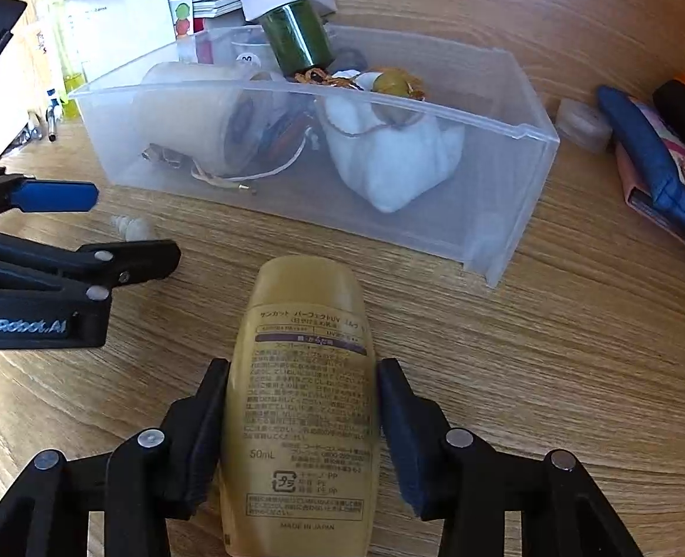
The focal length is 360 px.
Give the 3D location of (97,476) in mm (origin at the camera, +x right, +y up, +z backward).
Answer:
(-53, -45, -58)

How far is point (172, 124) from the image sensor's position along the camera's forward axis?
153 millimetres

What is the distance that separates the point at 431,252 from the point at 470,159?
5.3cm

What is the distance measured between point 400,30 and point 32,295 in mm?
389

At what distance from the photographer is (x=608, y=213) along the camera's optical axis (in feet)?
0.688

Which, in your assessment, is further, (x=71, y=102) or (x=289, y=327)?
(x=71, y=102)

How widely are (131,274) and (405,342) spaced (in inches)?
4.36

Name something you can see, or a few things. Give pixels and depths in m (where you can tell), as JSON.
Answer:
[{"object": "blue pouch", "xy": [660, 164]}, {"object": "wooden desk", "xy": [571, 389], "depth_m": 0.124}, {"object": "gold sunscreen bottle", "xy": [301, 407], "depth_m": 0.089}]

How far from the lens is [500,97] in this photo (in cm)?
21.8

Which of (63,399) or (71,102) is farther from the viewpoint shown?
(71,102)

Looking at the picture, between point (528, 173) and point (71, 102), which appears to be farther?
point (71, 102)

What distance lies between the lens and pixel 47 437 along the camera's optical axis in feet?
0.312

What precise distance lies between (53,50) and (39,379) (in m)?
0.367

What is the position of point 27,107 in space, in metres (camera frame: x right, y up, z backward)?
(-0.395, 0.225, -0.291)

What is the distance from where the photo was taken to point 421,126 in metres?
0.119

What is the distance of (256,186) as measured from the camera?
17.1 cm

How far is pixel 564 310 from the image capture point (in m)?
0.151

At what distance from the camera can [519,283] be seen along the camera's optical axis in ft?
0.529
